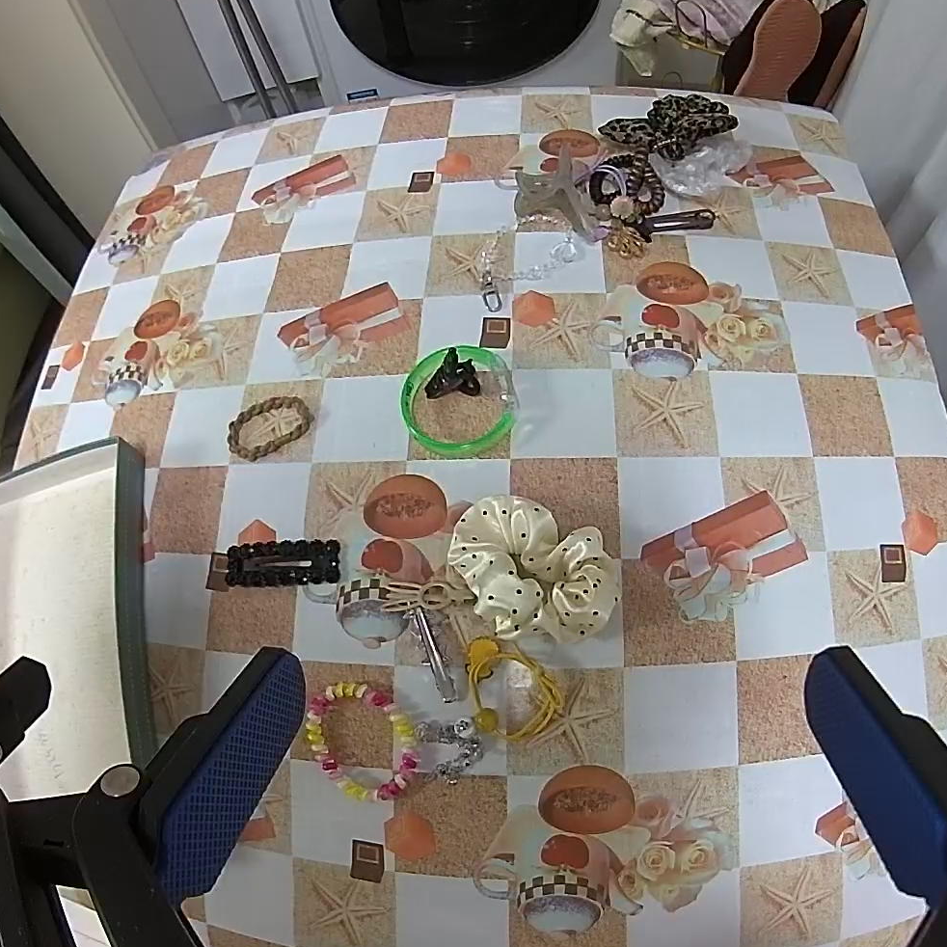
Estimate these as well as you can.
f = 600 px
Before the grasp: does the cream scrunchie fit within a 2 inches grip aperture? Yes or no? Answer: No.
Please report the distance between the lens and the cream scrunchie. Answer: Approx. 12.1 inches.
